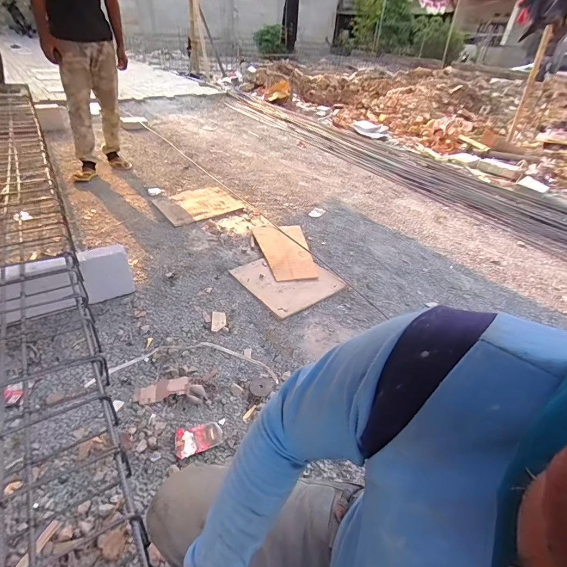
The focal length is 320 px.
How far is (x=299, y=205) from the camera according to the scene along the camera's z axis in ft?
7.122

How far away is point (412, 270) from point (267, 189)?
117.3cm

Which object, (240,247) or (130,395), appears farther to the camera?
(240,247)

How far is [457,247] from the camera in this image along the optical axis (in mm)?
1886

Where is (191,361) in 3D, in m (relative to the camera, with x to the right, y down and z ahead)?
(-0.311, 0.265, 1.101)

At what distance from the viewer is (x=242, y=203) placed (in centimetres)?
208.6

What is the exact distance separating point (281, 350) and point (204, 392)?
309 millimetres

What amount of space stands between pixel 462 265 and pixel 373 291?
0.624 metres

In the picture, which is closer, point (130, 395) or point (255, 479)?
point (255, 479)

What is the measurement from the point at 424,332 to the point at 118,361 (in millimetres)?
1102

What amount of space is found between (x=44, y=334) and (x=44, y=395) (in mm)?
257

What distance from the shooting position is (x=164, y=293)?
1359mm

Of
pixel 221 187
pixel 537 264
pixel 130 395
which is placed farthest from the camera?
pixel 221 187

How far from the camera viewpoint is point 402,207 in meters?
2.332

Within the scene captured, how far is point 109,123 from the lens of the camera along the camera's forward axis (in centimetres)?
226.8

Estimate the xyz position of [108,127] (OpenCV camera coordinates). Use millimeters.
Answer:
(-1241, -1103, 2294)

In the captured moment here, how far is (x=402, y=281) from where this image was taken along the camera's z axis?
1.574 meters

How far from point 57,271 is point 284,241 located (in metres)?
1.011

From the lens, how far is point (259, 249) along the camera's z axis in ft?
5.489

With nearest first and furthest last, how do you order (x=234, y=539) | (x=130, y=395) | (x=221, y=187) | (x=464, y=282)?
(x=234, y=539), (x=130, y=395), (x=464, y=282), (x=221, y=187)

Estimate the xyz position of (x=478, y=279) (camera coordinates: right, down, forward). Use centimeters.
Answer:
(98.6, -2.1, 164.4)

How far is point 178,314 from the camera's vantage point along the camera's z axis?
4.164ft

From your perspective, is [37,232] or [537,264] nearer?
[37,232]
